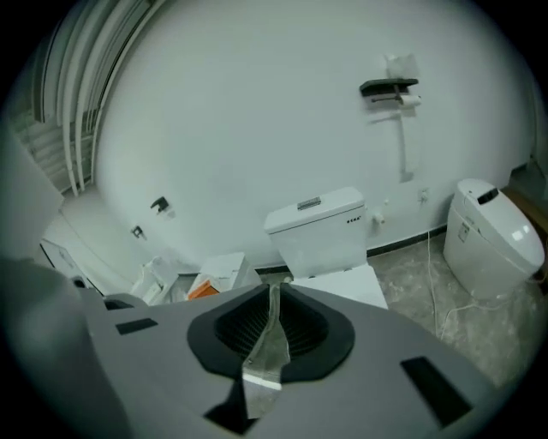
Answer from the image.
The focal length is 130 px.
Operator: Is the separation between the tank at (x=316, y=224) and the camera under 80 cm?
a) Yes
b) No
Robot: a)
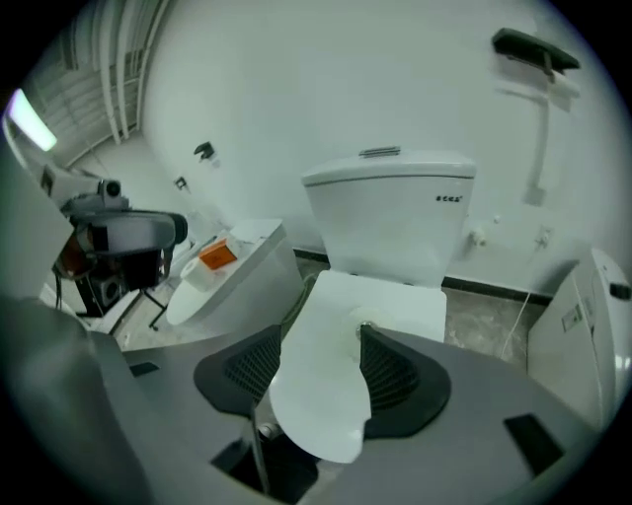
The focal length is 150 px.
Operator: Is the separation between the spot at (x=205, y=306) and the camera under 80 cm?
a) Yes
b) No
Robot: a)
